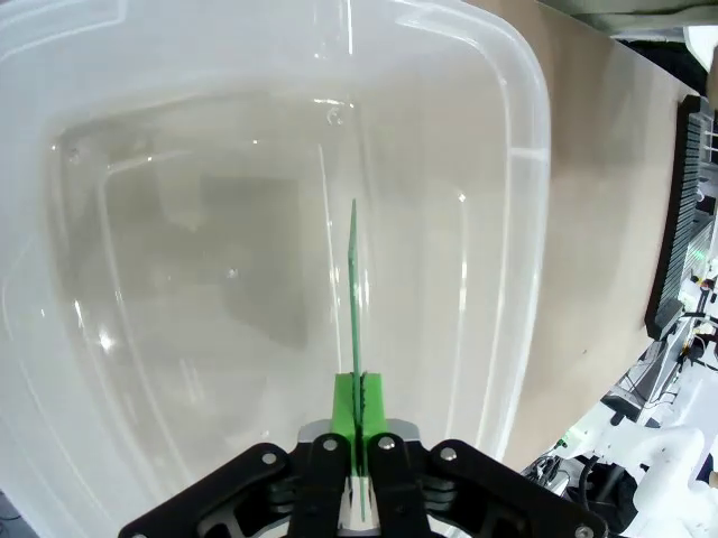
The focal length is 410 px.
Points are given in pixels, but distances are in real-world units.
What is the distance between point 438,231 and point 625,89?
1.123 feet

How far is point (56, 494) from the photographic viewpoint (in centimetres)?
16.9

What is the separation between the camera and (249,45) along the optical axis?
0.16 meters

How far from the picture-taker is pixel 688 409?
1553 mm

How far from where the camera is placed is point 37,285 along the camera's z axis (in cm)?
14.3

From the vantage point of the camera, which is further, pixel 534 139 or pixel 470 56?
pixel 534 139

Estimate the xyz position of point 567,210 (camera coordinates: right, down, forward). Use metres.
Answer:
(0.201, -0.062, 0.356)

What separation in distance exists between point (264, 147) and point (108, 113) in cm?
7.7

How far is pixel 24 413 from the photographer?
15.0 centimetres

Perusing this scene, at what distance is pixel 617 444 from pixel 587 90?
2.690 feet

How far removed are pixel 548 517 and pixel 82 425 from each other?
0.22 meters

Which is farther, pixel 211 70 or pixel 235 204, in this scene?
pixel 235 204

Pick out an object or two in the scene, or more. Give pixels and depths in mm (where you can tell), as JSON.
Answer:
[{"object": "clear tub", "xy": [539, 135]}, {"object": "PCB", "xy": [356, 291], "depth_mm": 237}]

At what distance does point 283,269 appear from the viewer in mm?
211

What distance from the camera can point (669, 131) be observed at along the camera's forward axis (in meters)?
0.50

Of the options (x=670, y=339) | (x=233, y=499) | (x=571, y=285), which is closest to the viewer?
(x=233, y=499)

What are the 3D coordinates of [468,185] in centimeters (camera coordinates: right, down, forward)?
(7.5, -6.1, 26.9)

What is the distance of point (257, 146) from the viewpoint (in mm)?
183
